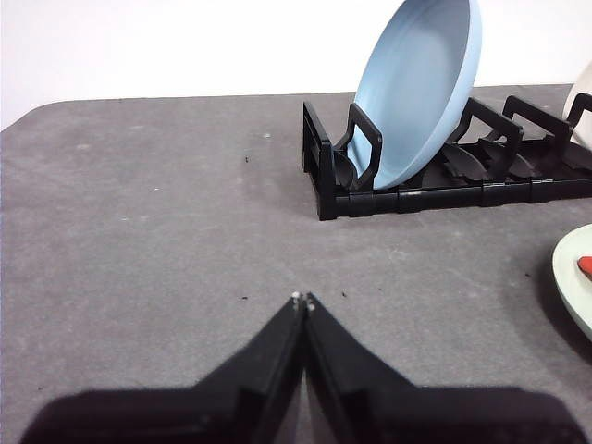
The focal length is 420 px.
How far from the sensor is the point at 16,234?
0.37 metres

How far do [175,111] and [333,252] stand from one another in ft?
1.41

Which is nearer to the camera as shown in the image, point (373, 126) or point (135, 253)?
point (135, 253)

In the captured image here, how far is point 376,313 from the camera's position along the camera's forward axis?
0.29m

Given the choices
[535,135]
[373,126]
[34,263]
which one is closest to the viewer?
[34,263]

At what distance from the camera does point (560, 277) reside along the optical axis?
29.1 centimetres

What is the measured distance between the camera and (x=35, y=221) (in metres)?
0.39

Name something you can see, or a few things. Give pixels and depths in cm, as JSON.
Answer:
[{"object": "rack", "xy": [444, 176], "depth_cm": 45.0}]

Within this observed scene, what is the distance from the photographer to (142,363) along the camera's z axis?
25.7 centimetres

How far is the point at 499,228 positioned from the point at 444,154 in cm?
12.4

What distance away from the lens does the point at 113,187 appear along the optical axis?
17.49 inches

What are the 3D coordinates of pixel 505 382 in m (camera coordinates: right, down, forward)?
(0.119, 0.094, 0.247)

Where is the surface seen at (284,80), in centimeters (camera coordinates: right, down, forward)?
(-3.2, -24.8, 72.9)

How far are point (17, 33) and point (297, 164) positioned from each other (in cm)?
50.1

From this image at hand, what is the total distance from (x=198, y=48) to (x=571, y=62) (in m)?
0.69

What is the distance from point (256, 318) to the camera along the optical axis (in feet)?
0.94

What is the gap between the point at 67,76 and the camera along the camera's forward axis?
0.68m

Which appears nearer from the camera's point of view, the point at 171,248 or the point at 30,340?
the point at 30,340
